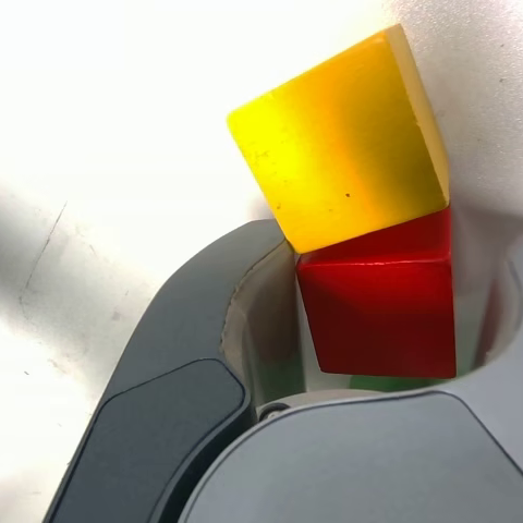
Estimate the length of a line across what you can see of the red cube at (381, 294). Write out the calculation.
Physical size ≈ 3.9 cm
Edges: (303, 297), (452, 292)
Apparent size = √((452 - 303)² + (297 - 292)²) = 149 px
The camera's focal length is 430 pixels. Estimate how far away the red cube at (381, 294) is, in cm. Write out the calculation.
Depth = focal length × physical size / apparent size = 430 × 3.9 / 149 = 11.3 cm
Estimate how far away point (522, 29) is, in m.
0.106
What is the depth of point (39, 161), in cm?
17.5
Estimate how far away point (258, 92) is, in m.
0.134
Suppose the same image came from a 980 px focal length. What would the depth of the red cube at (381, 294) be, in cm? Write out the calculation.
Depth = focal length × physical size / apparent size = 980 × 3.9 / 149 = 25.7 cm
